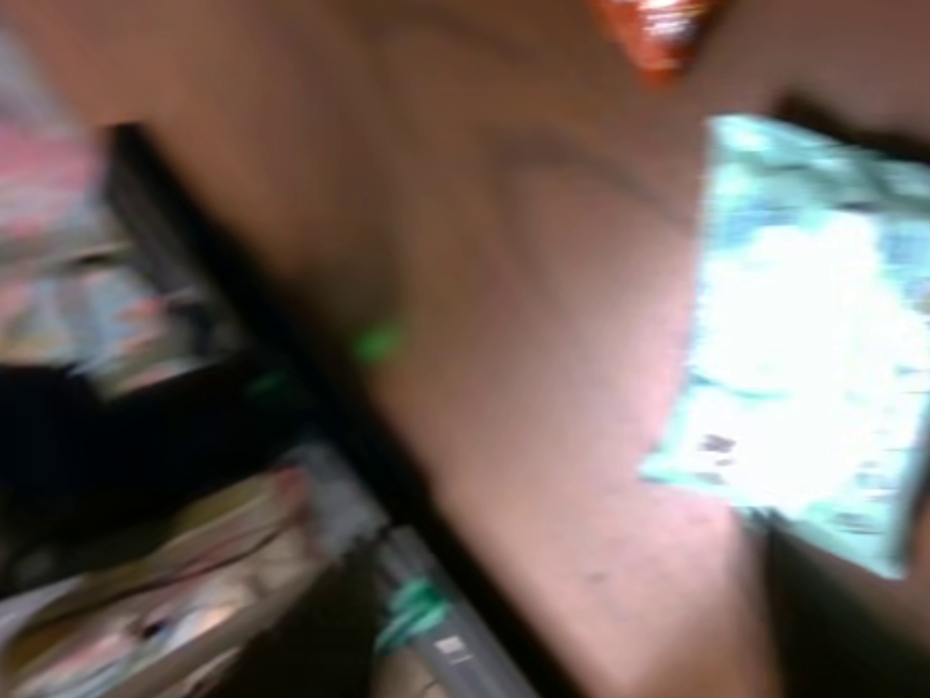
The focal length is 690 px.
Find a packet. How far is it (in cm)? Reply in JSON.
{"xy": [865, 250], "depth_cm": 17.8}
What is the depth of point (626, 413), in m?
0.266
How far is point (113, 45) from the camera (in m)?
0.427
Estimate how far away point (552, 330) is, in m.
0.278
